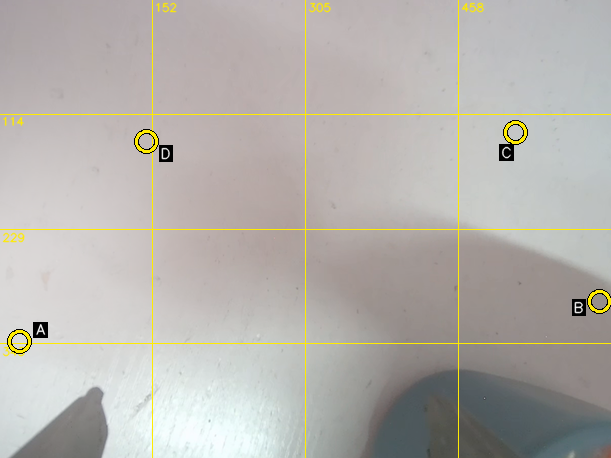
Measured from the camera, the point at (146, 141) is 121 mm away.
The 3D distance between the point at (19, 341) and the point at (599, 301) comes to 261 mm.
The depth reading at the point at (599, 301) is 192 mm.
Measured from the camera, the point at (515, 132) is 173 mm away.
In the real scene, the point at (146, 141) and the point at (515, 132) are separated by 165 mm, point to point.
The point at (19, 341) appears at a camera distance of 111 mm.
